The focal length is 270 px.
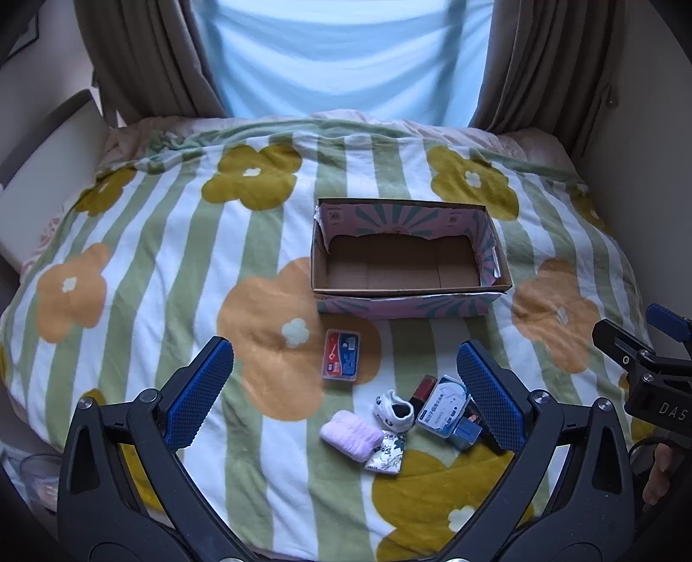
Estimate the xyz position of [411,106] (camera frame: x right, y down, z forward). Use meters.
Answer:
(0.269, -0.662, 0.948)

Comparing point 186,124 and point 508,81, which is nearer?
point 508,81

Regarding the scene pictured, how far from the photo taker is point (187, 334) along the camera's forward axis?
15.48 inches

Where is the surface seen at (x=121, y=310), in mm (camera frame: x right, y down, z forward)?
(-438, 87, 376)

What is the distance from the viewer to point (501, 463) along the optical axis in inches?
10.61

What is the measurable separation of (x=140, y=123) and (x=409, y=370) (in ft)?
3.994

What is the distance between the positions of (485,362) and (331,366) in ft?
1.045

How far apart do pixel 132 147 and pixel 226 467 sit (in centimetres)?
104.8

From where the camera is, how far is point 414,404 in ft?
1.165

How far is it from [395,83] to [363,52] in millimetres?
182

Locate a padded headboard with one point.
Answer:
(48,164)

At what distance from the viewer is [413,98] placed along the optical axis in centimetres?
92.0

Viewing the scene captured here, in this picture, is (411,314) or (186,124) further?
(186,124)

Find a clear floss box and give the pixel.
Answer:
(443, 407)

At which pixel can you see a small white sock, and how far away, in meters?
(394,410), 0.326 meters

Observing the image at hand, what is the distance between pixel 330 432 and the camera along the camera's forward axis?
0.981 ft

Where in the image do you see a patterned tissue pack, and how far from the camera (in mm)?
(386, 454), 290 mm

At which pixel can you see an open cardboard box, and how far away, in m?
(411, 298), 0.392 m

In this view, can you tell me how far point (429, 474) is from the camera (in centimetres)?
27.5

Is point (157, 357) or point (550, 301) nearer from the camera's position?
point (157, 357)

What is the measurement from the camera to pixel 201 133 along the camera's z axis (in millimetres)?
723

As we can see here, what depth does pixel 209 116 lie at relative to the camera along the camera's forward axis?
31.44 inches

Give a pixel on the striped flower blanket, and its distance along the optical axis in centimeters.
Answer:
(173, 260), 47.0 centimeters
